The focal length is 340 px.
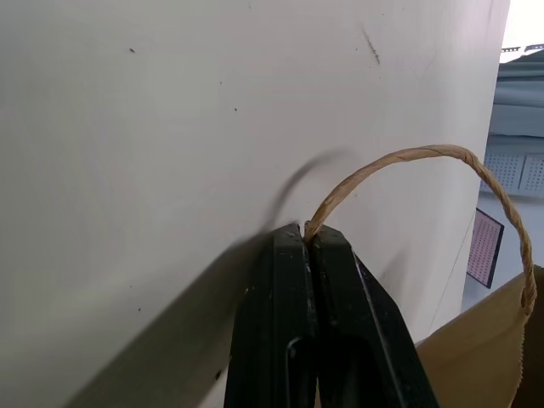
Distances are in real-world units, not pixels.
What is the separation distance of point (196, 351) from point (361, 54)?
0.108m

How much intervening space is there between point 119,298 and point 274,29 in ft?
0.229

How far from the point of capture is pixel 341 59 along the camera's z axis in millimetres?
106

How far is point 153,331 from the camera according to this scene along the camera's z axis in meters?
0.073

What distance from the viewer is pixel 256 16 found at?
2.94 inches

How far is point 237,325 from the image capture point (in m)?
0.070

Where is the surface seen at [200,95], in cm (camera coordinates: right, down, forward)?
(-1.4, -2.3, 6.9)

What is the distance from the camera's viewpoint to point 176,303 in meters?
0.075

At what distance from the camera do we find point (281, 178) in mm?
94

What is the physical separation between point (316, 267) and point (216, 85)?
0.155 ft

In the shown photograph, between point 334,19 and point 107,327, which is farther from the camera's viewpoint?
point 334,19

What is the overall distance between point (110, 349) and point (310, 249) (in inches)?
2.05

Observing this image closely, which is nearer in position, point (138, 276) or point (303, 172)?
point (138, 276)

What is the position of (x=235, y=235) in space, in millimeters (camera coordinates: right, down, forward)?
(-8, 8, 85)

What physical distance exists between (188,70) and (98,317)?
0.167ft

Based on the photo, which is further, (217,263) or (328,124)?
(328,124)

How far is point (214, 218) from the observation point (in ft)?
0.264

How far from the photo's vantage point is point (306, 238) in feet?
0.305

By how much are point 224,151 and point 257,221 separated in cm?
2.3

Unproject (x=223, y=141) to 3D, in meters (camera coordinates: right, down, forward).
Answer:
(-0.010, -0.014, 0.076)

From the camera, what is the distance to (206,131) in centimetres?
7.3
